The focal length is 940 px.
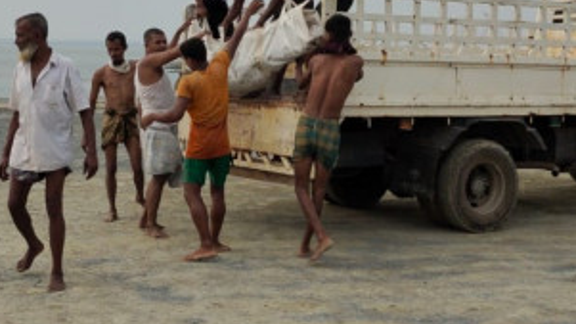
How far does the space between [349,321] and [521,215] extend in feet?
14.8

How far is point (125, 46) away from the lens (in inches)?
327

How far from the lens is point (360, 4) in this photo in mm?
7410

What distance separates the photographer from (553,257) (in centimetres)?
747

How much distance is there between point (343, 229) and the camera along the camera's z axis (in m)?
8.51

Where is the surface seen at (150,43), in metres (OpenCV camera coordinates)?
(-1.22, -1.05, 8.18)

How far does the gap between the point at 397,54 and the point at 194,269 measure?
8.00 ft

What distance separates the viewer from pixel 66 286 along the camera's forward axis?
19.7ft

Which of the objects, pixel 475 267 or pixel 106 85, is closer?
pixel 475 267

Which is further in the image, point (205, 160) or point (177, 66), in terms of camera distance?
point (177, 66)

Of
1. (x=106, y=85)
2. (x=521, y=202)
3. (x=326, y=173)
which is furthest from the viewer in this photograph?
(x=521, y=202)

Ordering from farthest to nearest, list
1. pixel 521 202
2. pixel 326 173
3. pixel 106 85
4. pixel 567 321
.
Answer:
pixel 521 202, pixel 106 85, pixel 326 173, pixel 567 321

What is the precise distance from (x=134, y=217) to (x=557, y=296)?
4.03 m

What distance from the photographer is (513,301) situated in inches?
237

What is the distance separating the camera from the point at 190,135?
22.9ft

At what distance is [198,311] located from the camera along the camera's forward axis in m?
5.59

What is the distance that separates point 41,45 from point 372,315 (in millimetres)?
2635

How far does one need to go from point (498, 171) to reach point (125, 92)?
3.39 meters

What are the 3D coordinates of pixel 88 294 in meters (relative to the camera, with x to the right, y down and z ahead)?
(-1.25, 0.82, 5.88)

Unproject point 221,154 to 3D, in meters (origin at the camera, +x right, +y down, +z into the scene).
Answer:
(-0.50, -0.06, 7.00)

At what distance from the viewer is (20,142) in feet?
19.4

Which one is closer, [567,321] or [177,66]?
[567,321]

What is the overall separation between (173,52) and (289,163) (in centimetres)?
127
